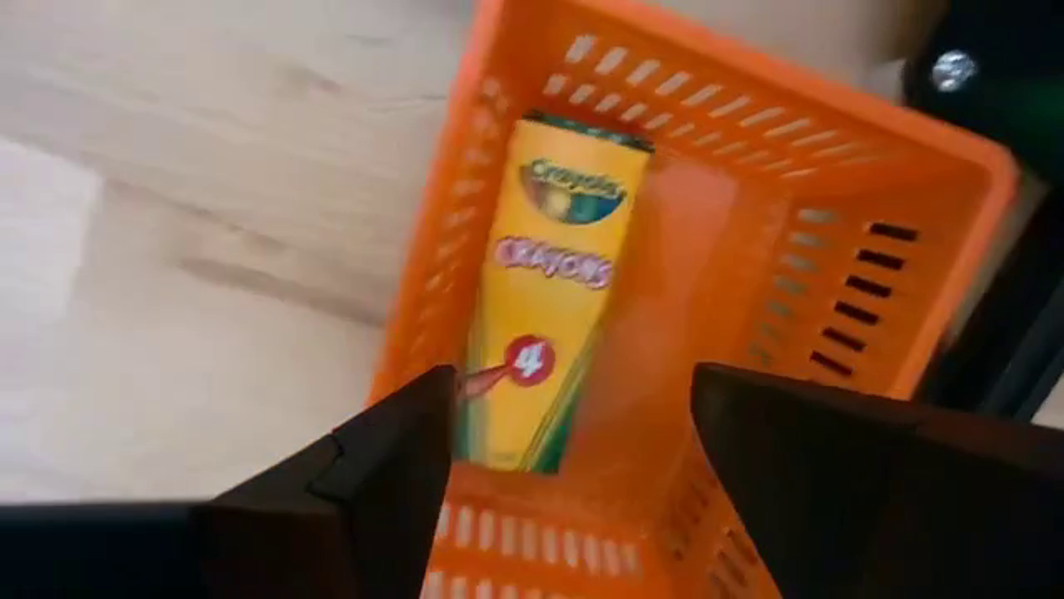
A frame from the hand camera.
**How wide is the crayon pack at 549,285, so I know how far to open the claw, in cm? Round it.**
3 centimetres

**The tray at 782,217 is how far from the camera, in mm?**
159 millimetres

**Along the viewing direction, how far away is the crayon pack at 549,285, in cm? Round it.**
14 centimetres

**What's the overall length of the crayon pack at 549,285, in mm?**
93 millimetres

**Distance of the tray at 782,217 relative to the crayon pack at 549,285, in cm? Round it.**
8 centimetres

